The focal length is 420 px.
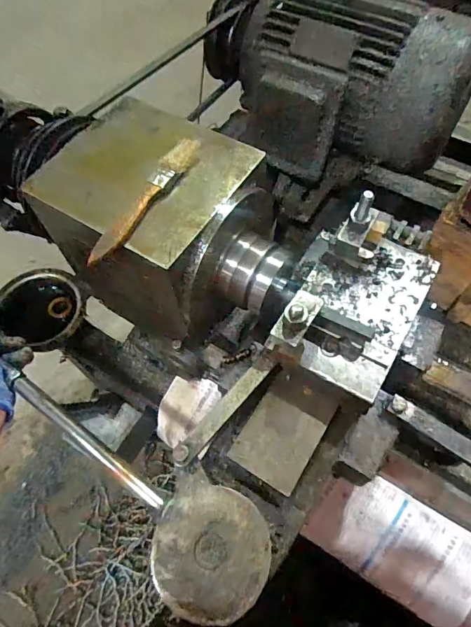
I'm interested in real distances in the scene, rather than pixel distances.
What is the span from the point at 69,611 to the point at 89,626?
64mm

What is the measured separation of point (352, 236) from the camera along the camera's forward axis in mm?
420

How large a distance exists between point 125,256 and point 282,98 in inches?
12.27

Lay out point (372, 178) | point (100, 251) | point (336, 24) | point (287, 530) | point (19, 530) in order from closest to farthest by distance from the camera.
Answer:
point (100, 251) → point (287, 530) → point (336, 24) → point (372, 178) → point (19, 530)

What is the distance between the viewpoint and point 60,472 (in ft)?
4.030

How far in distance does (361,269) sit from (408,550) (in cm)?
32.3

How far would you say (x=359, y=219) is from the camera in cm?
40.8

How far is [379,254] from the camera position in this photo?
17.56 inches

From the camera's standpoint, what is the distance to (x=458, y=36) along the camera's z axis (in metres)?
0.484

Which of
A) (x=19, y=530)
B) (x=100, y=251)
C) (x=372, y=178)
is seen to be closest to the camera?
(x=100, y=251)

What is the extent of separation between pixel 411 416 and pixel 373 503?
0.478ft

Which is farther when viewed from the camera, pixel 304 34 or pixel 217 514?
pixel 304 34

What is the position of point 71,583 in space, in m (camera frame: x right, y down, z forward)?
(-0.435, 0.715, 1.107)

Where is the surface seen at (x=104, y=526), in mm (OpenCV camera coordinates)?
(-364, 595, 1166)

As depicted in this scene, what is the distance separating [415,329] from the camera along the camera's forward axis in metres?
0.468

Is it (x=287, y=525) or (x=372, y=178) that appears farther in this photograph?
(x=372, y=178)

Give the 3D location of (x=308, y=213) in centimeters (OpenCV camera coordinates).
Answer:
(10.8, -15.0, 62.2)

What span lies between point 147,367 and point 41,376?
0.791 meters

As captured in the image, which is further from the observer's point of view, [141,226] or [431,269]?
[431,269]

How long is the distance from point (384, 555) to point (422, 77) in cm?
56.2

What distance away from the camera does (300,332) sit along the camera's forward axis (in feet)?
1.199

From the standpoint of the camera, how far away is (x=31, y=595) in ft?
3.600

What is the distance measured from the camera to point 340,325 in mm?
393
